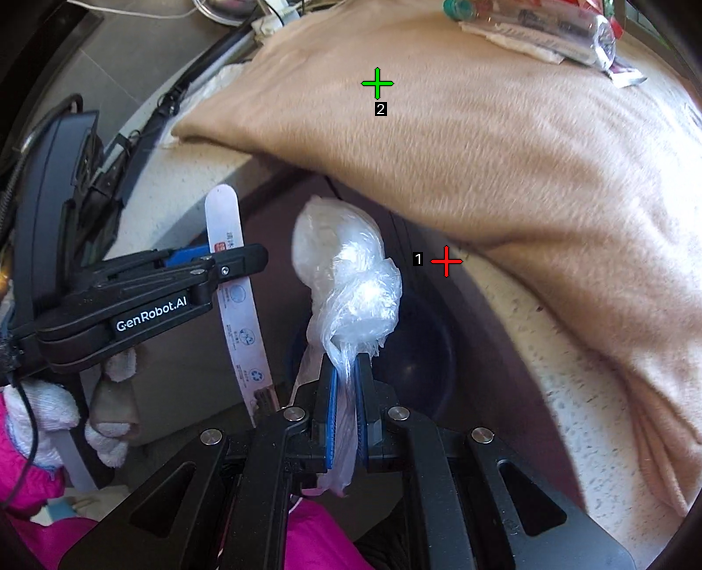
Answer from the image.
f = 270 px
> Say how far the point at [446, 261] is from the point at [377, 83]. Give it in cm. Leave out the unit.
12.7
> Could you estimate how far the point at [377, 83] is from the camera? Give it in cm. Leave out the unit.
13.9
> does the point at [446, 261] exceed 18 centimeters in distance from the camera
Nope
